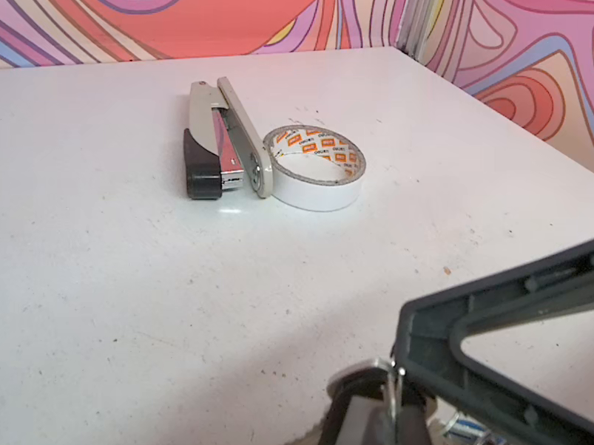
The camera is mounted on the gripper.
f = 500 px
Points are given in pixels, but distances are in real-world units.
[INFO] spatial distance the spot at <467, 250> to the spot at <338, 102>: 25 cm
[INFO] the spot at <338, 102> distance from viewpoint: 57 cm
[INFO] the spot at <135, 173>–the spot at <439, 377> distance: 34 cm
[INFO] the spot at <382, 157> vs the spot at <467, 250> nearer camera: The spot at <467, 250>
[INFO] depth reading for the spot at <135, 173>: 41 cm
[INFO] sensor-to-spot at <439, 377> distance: 11 cm
